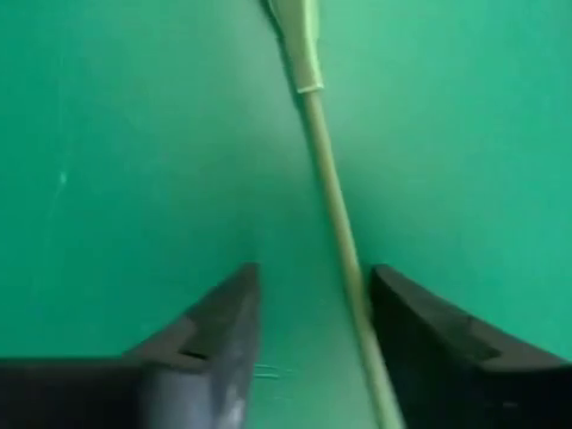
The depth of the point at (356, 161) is 10.2 cm.
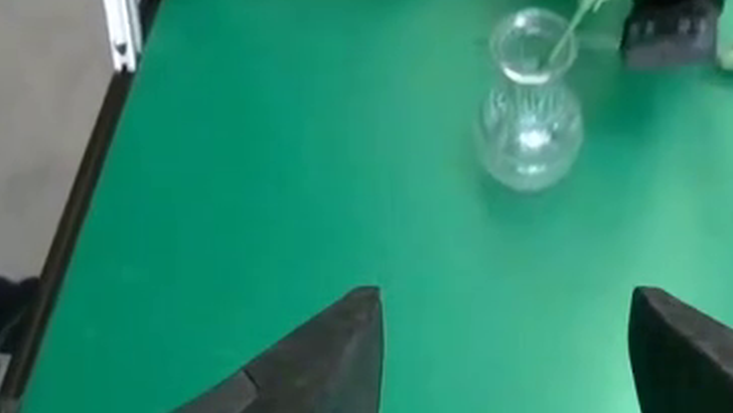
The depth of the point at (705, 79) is 47.2 cm.
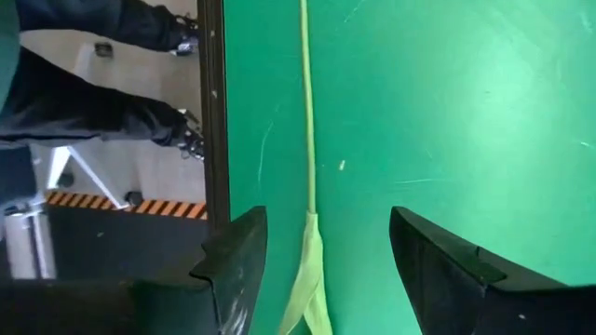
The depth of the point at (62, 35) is 134.8 cm.
